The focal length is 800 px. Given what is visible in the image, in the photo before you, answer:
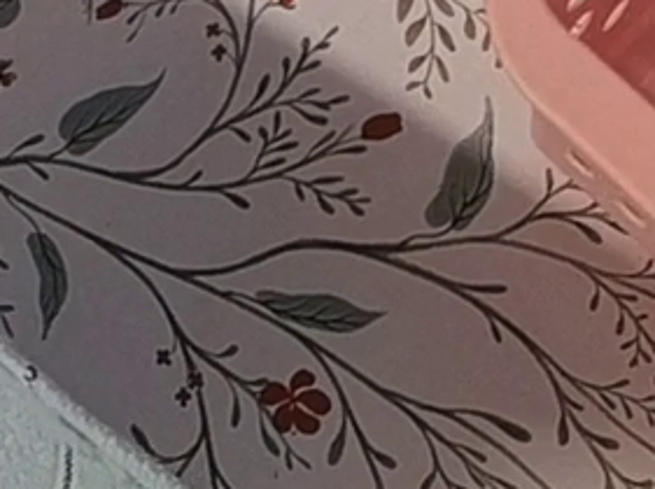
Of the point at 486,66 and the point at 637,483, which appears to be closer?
the point at 637,483

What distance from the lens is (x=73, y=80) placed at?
0.678 feet

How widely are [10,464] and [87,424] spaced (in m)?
0.026

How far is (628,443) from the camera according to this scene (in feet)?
0.546

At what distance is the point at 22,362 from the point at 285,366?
7.2cm

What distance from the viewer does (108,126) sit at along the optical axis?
7.97 inches

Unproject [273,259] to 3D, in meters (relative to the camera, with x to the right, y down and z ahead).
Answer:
(-0.013, 0.004, 0.188)

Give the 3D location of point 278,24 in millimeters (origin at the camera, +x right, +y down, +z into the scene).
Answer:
(-13, -56, 197)

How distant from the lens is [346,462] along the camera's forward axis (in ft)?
0.585

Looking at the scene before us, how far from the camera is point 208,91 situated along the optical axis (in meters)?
0.198

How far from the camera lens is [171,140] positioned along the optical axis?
0.650ft

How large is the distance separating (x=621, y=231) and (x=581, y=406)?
41mm

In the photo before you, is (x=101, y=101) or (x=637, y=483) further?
(x=101, y=101)

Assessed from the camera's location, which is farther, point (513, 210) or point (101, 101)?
point (101, 101)

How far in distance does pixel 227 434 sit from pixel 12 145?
0.099 meters

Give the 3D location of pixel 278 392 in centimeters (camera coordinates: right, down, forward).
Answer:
(-1.2, 3.5, 18.4)

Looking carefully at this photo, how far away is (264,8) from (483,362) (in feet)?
0.341

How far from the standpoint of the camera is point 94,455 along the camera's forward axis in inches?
7.44

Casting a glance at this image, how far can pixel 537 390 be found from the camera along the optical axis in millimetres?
172

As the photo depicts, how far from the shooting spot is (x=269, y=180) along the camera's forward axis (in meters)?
0.191

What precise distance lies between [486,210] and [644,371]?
2.05 inches
